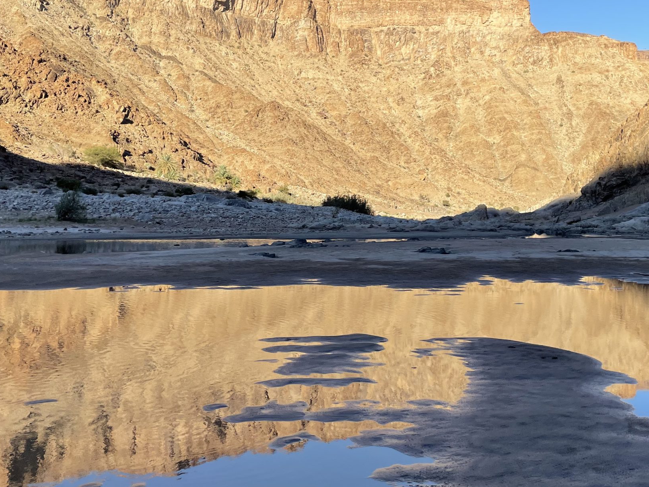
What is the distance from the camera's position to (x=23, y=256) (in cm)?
1724

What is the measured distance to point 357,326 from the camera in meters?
8.10

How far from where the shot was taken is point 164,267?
1495cm

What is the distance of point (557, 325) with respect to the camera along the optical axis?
8.13 metres

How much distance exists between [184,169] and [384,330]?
56.1m

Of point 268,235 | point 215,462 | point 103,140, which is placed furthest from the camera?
point 103,140

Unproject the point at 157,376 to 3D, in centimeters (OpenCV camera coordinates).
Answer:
(-127, 101, 569)

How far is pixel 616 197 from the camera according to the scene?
39.1 meters

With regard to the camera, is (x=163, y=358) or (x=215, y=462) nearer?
(x=215, y=462)

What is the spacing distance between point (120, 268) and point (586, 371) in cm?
1065

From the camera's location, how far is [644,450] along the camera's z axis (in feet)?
13.0

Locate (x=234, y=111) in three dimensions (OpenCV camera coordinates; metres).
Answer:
(-9.72, -14.33, 79.11)

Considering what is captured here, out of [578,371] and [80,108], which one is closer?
[578,371]

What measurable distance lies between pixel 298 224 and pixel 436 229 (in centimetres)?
661

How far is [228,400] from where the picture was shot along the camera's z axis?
5.08m

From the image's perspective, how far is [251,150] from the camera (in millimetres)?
74355

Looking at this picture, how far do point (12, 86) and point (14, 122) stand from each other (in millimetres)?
5751

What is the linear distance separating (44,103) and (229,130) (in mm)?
19930

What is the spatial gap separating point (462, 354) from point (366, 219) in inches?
1363

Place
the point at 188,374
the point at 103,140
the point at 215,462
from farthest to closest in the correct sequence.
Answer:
the point at 103,140
the point at 188,374
the point at 215,462

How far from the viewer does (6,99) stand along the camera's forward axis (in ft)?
200

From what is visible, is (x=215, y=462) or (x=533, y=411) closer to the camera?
(x=215, y=462)

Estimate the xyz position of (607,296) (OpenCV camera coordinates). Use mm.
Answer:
(4175, 779, 10615)
